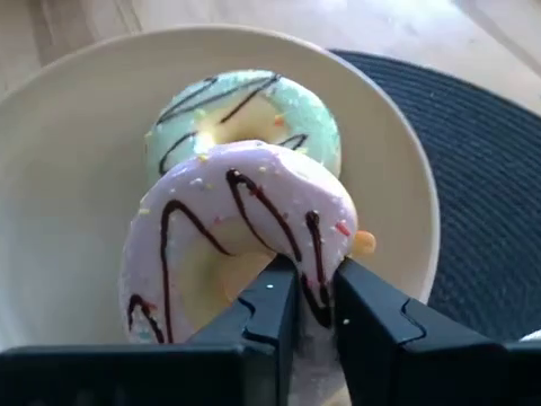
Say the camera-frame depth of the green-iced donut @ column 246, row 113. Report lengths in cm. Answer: 16 cm, roughly.
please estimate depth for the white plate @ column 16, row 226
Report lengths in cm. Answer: The white plate @ column 16, row 226 sits about 15 cm away.
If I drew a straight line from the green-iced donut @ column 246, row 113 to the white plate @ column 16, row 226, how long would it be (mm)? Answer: Looks like 107 mm.
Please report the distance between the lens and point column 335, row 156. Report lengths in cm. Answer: Its depth is about 15 cm.
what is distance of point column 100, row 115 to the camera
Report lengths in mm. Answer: Its depth is about 191 mm.
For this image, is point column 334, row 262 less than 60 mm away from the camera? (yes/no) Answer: No
